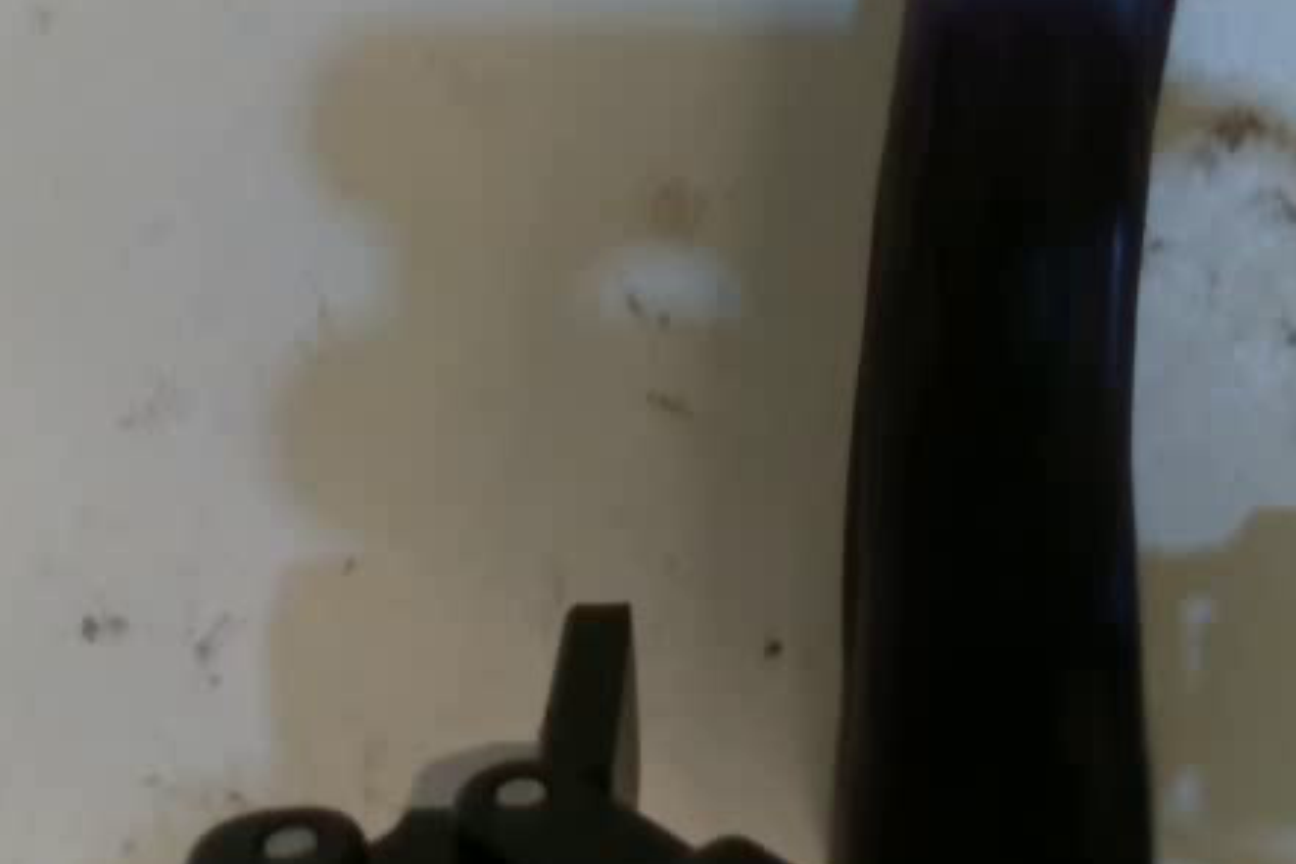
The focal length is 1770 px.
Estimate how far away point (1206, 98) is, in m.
0.22
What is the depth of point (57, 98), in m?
0.23
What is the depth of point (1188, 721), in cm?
23.1
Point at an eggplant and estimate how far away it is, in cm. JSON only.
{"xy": [991, 739], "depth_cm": 18.5}
